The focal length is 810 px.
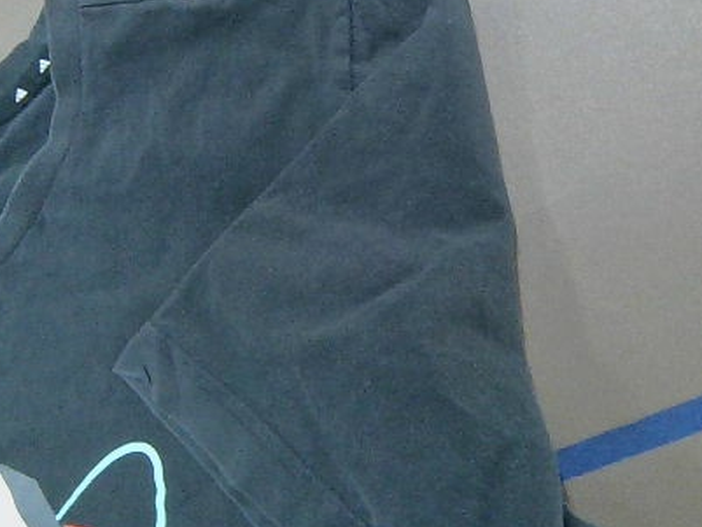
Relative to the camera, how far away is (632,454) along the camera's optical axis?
25.5cm

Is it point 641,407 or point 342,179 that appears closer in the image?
point 641,407

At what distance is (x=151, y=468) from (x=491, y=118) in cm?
18.3

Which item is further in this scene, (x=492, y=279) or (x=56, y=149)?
(x=56, y=149)

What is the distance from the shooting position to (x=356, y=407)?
267 mm

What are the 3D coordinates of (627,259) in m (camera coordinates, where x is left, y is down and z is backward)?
(-0.091, -0.001, -0.264)

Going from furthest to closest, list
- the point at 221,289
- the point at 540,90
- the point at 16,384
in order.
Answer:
1. the point at 16,384
2. the point at 221,289
3. the point at 540,90

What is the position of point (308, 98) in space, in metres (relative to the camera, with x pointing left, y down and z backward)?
(0.016, -0.063, -0.309)

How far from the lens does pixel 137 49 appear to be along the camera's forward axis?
34.1 cm

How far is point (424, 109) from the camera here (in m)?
0.286

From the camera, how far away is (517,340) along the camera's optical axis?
0.260 metres

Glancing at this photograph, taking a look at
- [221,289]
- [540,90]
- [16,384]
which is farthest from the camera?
[16,384]

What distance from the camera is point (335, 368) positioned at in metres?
0.273

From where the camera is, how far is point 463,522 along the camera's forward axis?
0.238 m

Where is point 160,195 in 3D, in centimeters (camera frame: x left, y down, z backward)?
(7.8, -2.8, -33.0)

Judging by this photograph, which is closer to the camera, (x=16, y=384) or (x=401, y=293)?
(x=401, y=293)

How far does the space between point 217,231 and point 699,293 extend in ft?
0.575

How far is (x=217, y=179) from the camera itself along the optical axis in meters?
0.321

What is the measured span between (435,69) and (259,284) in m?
0.100

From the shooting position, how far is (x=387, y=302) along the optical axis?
0.267 m

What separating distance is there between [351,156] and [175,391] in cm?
11.1

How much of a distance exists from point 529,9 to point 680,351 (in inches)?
5.11

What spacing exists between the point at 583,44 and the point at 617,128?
33mm
